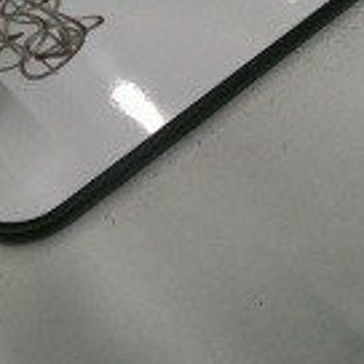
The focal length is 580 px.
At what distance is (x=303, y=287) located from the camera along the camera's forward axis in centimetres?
13.2

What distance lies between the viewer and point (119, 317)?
13.0 centimetres

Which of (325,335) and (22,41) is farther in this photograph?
(22,41)

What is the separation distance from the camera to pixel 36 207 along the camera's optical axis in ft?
0.461

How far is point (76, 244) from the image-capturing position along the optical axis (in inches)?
5.49

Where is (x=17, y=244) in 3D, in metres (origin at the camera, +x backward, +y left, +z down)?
(-0.140, 0.040, 0.015)

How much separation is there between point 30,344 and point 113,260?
0.026 meters

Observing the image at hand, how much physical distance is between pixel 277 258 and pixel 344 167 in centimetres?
3.0

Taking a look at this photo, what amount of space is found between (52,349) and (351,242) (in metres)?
0.071

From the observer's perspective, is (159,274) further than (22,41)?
No

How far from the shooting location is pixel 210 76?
0.159m

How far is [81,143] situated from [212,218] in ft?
0.128

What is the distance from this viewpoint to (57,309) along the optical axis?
0.131 metres

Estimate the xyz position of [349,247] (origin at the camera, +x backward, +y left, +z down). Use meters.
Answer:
(-0.136, -0.037, 0.015)

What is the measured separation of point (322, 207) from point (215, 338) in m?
0.041

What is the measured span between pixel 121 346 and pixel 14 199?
4.5 cm

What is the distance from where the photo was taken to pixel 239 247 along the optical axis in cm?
13.7

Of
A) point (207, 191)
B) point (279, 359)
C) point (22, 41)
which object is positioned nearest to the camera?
point (279, 359)

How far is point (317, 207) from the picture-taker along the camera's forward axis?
0.142 m

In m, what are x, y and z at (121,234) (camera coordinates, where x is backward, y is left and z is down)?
(-0.140, 0.015, 0.012)

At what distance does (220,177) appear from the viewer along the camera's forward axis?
0.147 m

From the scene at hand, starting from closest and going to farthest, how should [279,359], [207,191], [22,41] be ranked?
[279,359] → [207,191] → [22,41]
